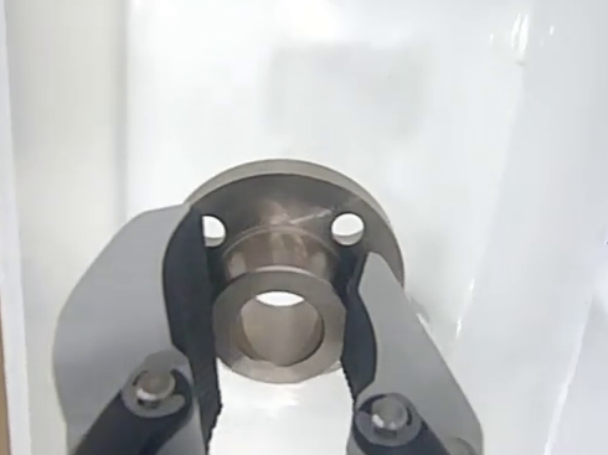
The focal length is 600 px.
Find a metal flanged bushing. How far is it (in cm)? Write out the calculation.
Position in the image: (288, 229)
Endpoints: (284, 161), (321, 373)
Span in pixels = sqrt((321 - 284)**2 + (373 - 161)**2) = 215 px
Real span ~ 4.8 cm
Depth = focal length * real span / span in pixels = 600 * 4.8 / 215 = 13.4 cm
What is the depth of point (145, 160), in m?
0.283
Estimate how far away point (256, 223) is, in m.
0.125
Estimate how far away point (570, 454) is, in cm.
31.3
